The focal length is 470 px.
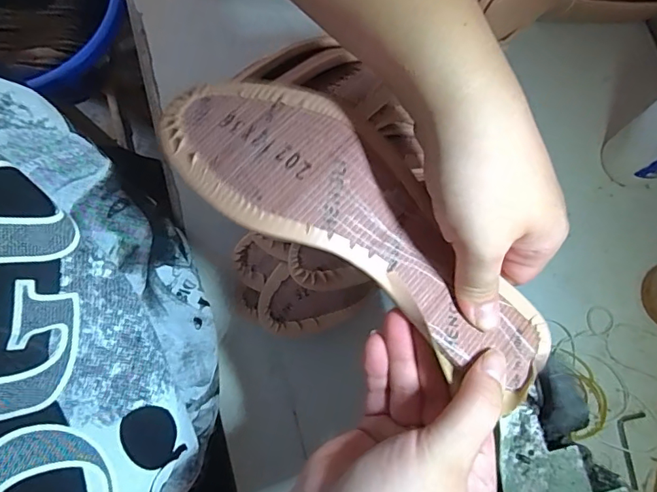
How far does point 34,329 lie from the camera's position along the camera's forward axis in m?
0.200

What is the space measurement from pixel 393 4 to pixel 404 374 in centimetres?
17.2

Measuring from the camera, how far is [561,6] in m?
0.440

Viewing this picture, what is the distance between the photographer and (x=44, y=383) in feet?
0.677

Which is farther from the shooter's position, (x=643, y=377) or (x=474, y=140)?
(x=643, y=377)

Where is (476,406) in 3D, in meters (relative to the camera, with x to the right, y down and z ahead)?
(0.067, 0.072, 0.209)

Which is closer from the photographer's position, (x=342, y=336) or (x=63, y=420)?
(x=63, y=420)

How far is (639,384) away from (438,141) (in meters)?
0.362

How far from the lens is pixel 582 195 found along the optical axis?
44.5cm

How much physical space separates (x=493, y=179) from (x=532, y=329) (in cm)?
9.9

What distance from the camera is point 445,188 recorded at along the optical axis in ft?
0.630

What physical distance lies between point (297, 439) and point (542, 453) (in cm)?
23.7

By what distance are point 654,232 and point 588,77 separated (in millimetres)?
165

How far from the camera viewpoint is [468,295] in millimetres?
229

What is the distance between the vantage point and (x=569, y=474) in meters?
0.232

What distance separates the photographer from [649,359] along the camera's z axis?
412 mm

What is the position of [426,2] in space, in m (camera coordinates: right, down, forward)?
(0.037, -0.090, 0.173)

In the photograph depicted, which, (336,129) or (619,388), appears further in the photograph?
(619,388)

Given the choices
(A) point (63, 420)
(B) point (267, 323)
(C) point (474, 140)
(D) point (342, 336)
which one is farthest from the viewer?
(D) point (342, 336)

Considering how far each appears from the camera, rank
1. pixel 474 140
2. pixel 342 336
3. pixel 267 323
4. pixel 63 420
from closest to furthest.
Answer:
pixel 474 140 → pixel 63 420 → pixel 267 323 → pixel 342 336

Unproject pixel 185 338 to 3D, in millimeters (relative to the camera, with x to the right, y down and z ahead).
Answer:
(-107, 69, 363)

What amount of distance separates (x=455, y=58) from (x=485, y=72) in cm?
1.3

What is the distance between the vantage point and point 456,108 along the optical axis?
0.586 feet
